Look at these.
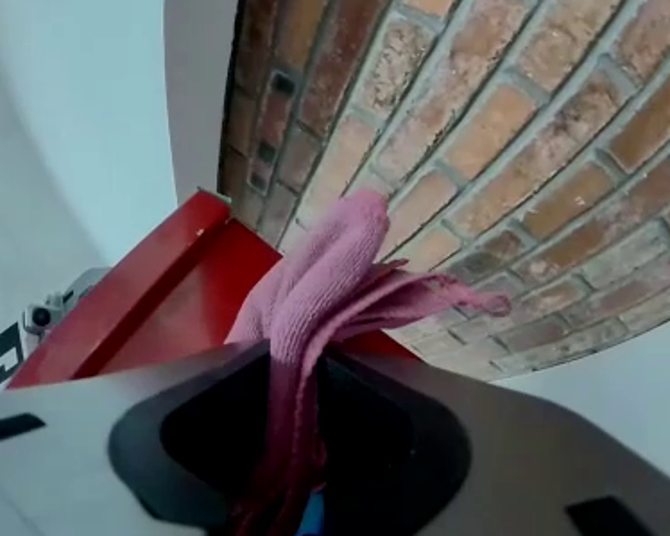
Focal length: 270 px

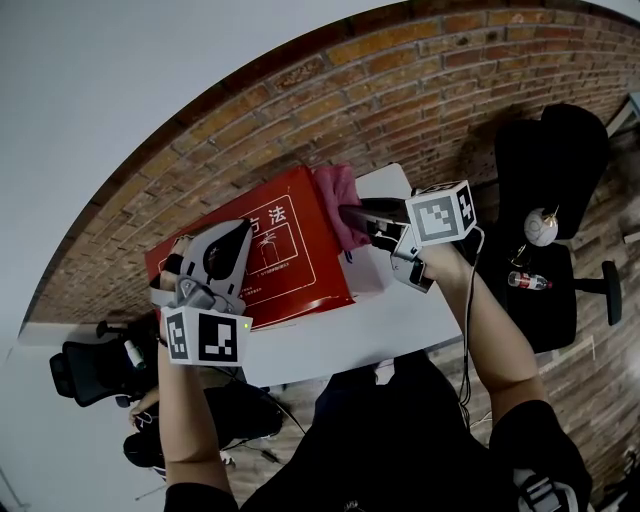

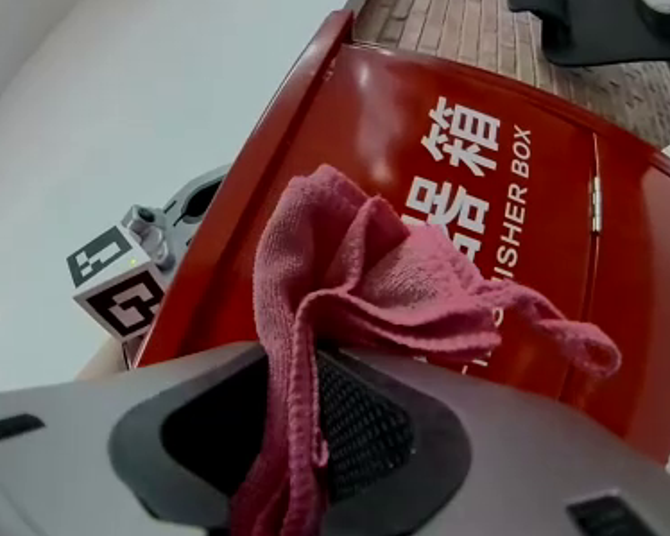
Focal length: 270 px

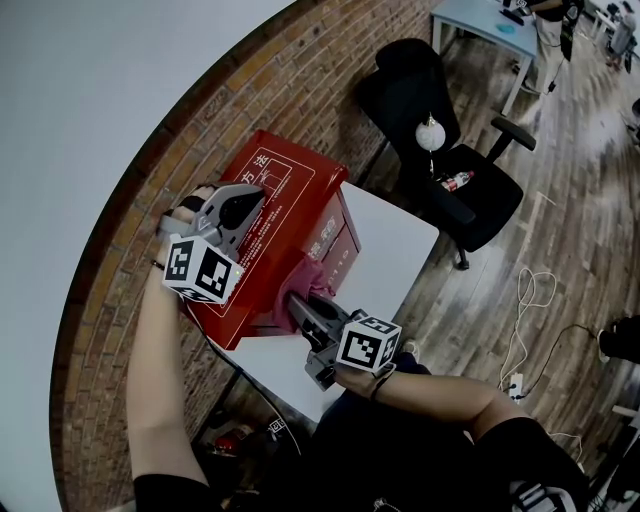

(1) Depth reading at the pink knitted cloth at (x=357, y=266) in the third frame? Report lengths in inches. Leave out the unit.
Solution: 4.4
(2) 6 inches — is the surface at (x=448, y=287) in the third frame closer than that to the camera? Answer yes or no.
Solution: Yes.
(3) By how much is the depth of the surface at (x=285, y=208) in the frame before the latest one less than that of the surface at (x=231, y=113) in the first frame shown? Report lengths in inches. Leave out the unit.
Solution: 10.1
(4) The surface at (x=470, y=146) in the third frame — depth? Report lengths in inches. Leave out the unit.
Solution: 5.5
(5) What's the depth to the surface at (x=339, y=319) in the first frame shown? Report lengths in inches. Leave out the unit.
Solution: 4.2
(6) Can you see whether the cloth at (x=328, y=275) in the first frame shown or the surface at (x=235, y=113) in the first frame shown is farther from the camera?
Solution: surface at (x=235, y=113) in the first frame shown
